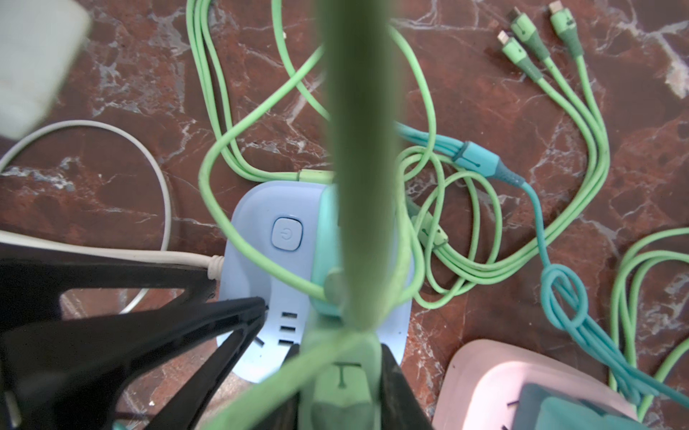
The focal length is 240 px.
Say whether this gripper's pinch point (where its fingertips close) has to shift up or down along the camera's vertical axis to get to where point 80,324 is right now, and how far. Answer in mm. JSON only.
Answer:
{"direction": "up", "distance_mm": 25}

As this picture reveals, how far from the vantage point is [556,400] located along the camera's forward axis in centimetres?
11.2

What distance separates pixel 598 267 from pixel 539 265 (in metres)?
0.042

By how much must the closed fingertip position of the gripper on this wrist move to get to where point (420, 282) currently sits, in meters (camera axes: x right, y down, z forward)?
(0.039, -0.023, 0.014)

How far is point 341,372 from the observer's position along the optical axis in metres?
0.068

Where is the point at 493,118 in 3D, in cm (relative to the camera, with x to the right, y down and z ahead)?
(10.7, -6.2, 16.4)

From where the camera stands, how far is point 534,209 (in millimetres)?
158

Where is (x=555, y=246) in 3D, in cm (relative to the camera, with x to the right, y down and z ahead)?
(14.7, 1.9, 16.2)

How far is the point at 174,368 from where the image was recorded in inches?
5.82

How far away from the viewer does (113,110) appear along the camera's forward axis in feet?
0.498

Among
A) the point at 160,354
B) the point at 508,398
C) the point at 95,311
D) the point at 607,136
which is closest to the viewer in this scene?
the point at 160,354

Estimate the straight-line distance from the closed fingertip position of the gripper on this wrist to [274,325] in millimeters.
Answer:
40

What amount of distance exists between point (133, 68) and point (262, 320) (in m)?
0.167

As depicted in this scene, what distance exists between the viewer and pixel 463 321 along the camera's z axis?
157 mm

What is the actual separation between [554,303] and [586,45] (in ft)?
0.553

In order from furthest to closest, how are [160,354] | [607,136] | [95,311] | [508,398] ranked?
[607,136]
[95,311]
[508,398]
[160,354]

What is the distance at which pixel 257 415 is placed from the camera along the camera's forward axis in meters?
0.062

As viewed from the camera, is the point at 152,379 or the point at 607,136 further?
the point at 607,136

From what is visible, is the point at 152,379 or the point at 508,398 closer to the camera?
the point at 508,398

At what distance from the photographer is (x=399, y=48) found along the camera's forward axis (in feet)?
0.531

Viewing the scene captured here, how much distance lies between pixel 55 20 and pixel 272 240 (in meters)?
0.194

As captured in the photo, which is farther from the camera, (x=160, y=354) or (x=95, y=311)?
(x=95, y=311)

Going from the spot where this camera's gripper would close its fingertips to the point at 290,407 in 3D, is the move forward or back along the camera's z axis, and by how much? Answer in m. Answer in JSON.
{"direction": "back", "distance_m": 0.028}

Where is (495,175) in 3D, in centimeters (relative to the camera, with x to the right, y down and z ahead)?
(9.7, -2.3, 14.8)

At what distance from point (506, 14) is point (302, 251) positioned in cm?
20.3

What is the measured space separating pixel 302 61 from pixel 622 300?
255 mm

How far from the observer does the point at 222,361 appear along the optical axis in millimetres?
100
